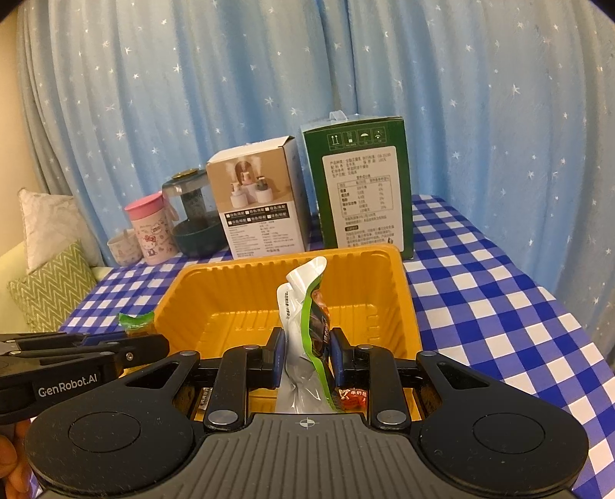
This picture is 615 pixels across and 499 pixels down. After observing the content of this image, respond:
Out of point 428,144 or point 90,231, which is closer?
point 428,144

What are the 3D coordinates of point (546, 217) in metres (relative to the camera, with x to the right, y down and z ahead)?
(0.659, -0.133, 0.580)

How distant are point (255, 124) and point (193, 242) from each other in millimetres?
390

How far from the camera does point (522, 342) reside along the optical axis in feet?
0.770

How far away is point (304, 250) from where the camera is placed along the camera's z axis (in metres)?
0.487

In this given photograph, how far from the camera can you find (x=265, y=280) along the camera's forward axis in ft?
1.118

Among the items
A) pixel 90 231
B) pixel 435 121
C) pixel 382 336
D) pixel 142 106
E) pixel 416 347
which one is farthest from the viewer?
pixel 90 231

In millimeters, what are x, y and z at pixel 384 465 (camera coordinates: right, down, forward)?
(14, 37, 43)

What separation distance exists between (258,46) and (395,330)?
74.5 cm

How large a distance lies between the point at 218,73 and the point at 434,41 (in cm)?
53.7

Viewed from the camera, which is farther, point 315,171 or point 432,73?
point 432,73

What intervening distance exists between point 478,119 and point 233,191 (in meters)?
0.562

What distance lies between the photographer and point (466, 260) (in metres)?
0.372

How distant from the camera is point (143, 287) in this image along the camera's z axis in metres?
0.486

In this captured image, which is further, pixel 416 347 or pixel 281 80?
pixel 281 80

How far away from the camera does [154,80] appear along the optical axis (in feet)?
2.082

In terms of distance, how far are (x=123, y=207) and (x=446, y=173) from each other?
117.1 centimetres

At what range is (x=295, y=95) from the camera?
20.62 inches

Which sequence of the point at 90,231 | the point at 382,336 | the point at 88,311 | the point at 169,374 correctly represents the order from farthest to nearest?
the point at 90,231
the point at 88,311
the point at 382,336
the point at 169,374

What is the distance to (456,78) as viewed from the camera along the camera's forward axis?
478 millimetres

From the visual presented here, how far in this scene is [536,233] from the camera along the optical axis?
0.600 metres

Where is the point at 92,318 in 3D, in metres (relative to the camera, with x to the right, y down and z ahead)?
(-0.398, 0.099, 0.419)

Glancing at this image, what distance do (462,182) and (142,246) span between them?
76.5cm
